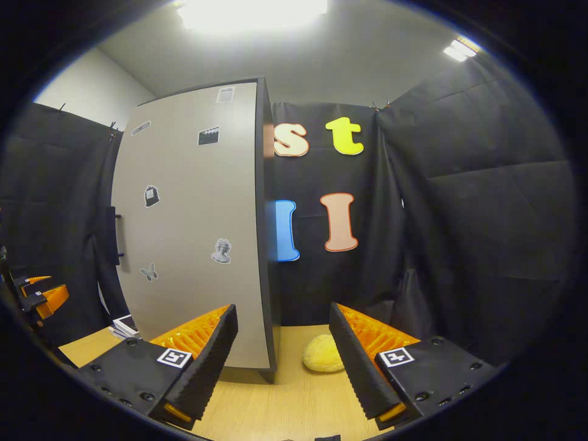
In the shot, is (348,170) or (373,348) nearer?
(373,348)

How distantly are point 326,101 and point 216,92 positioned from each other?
0.987 metres

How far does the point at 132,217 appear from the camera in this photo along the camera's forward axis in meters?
0.324

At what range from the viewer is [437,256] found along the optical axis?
2.001ft

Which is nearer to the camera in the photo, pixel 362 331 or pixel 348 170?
pixel 362 331

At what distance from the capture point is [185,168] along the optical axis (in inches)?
13.48

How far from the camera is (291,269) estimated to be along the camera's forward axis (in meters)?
0.932

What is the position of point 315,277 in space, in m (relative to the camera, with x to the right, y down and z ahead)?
(0.110, 0.321, 0.932)

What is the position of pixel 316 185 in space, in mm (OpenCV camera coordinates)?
(117, -202, 973)

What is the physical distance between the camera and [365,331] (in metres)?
0.098

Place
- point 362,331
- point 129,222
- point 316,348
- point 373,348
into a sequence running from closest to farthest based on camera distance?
point 373,348 → point 362,331 → point 129,222 → point 316,348

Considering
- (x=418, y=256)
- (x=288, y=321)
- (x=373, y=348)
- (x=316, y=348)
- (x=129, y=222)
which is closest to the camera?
(x=373, y=348)

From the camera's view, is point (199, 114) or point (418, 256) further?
point (418, 256)

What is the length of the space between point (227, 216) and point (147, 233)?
18.7 centimetres

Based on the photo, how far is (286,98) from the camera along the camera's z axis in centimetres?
105.6

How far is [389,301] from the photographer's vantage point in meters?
0.834

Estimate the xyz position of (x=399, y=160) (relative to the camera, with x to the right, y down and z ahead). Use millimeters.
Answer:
(542, -350, 857)

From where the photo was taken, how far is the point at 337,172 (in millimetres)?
983

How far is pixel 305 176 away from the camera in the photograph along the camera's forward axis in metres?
0.976

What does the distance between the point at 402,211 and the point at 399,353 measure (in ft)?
3.151

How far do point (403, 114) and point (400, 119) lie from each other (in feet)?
0.141

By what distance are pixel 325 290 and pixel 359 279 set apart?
19.0 cm

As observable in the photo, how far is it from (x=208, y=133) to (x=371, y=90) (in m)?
1.312
